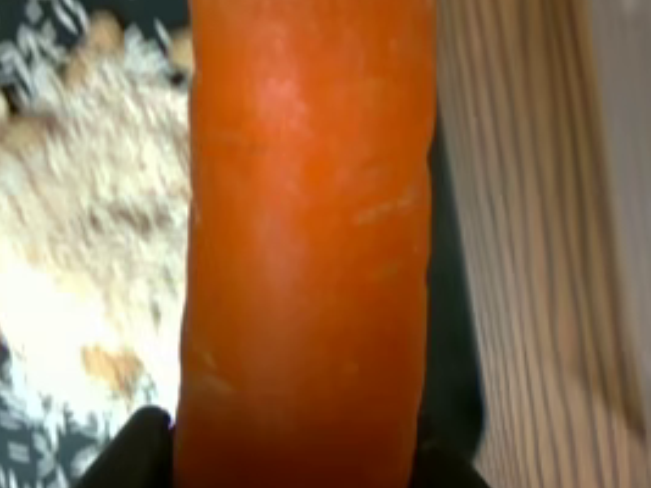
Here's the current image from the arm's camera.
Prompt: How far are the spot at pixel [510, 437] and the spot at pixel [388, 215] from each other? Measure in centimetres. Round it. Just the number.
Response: 22

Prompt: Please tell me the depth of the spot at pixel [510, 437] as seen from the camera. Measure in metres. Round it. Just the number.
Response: 0.28

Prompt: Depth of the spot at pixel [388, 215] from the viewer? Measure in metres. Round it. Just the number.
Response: 0.08

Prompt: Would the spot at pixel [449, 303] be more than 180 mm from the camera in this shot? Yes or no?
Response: Yes.

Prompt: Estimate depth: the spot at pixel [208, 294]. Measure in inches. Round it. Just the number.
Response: 3

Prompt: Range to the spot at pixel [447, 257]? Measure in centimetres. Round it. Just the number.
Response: 26

